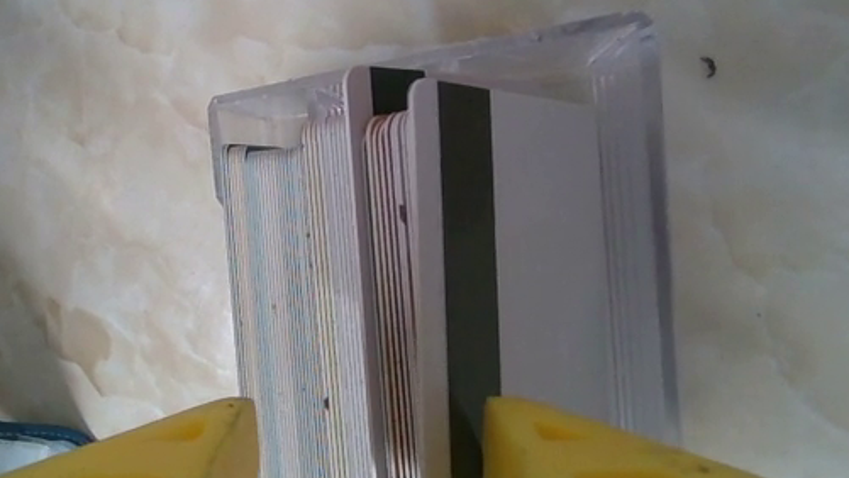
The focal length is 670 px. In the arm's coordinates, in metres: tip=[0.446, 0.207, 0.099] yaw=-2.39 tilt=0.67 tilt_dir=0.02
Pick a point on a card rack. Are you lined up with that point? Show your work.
Card rack: pixel (621, 43)
Spot straight below the gripper: (384, 421)
Error right in the picture ≈ 0.019 m
Error up in the picture ≈ 0.066 m
Picture right, in the arm's axes = (cos(yaw), sin(yaw)) = (cos(-2.39), sin(-2.39)) = (-0.731, -0.683)
Picture up, in the arm's axes = (-sin(yaw), cos(yaw)) = (0.683, -0.731)
Move = error right × picture right + error up × picture up = 0.019 × (-0.731, -0.683) + 0.066 × (0.683, -0.731) = (0.031, -0.061) m
Target = tip + move = (0.446, 0.207) + (0.031, -0.061) = (0.477, 0.146) m
Distance to move = √(0.031² + (-0.061)²) = 0.068 m
Lined up (within 0.02 m)? 0.068 ≥ 0.02, so no
